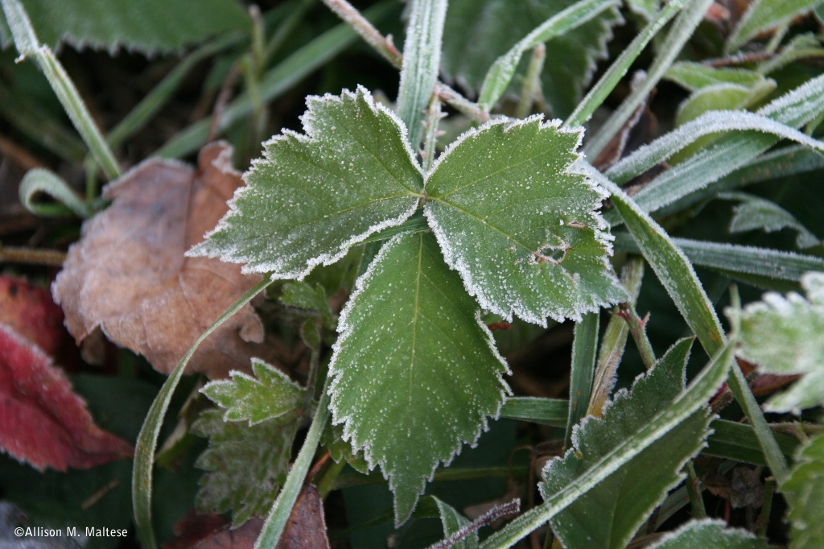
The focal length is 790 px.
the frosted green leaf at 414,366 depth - 0.159 m
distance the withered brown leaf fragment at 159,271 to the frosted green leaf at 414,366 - 0.071 m
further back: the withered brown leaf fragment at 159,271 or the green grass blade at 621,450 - the withered brown leaf fragment
